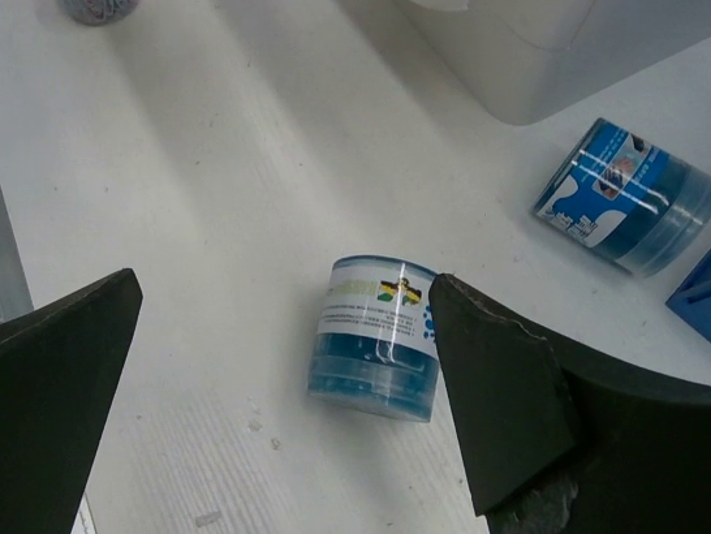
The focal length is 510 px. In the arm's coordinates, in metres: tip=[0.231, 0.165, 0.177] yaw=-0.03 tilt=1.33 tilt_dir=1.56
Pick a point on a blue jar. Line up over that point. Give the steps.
Blue jar: pixel (621, 196)
Where the gripper would land: (305, 362)
Error right in the image ≈ 0.165 m
Error up in the image ≈ 0.080 m
Image right, in the arm's axes = (cos(yaw), sin(yaw)) = (cos(-0.03), sin(-0.03)) = (1.000, -0.030)
Image up, in the arm's axes = (-sin(yaw), cos(yaw)) = (0.030, 1.000)
Move = error right * image right + error up * image up = 0.165 * (1.000, -0.030) + 0.080 * (0.030, 1.000) = (0.167, 0.075) m
New position = tip + move = (0.231, 0.165) + (0.167, 0.075) = (0.398, 0.240) m
Distance to move = sqrt(0.167^2 + 0.075^2) = 0.183 m
Lined up to begin with (within 0.02 m)? 0.183 >= 0.02, so no
